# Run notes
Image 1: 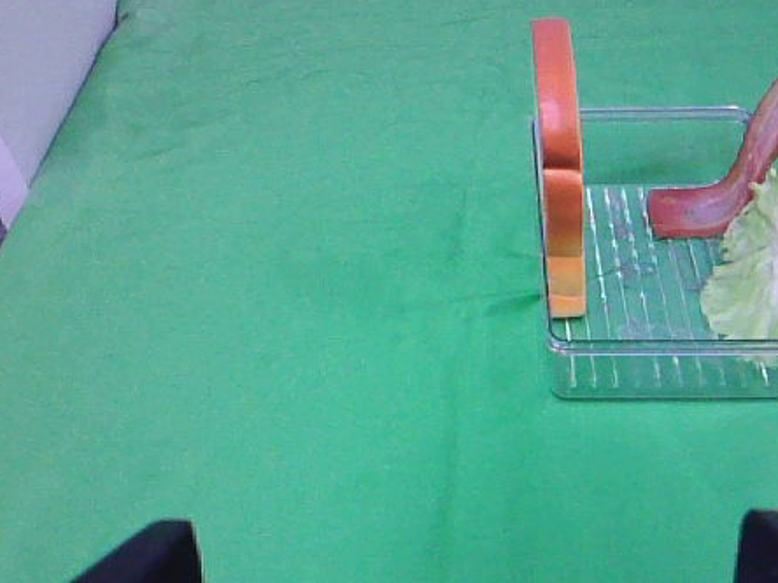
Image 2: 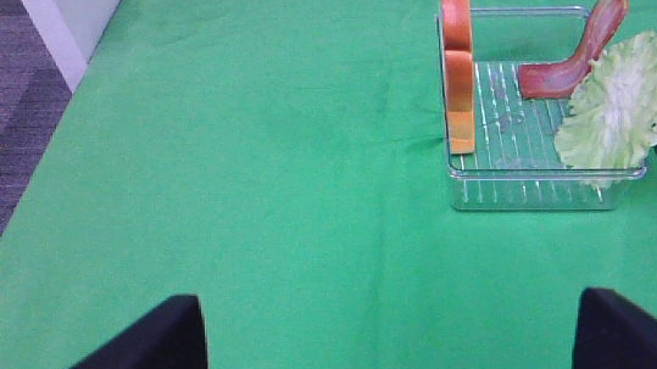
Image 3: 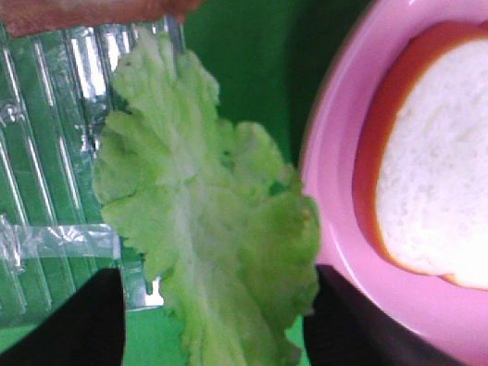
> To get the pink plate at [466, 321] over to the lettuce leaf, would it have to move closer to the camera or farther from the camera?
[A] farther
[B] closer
[B] closer
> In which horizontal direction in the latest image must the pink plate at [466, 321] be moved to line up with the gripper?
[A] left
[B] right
[A] left
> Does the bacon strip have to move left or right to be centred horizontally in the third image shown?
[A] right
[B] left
[A] right
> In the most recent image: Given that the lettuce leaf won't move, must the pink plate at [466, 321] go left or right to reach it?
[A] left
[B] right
[A] left
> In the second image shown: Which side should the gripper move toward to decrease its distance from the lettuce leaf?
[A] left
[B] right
[B] right
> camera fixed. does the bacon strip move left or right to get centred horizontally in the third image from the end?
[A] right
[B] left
[B] left
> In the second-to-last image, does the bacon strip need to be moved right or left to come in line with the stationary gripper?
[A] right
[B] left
[B] left
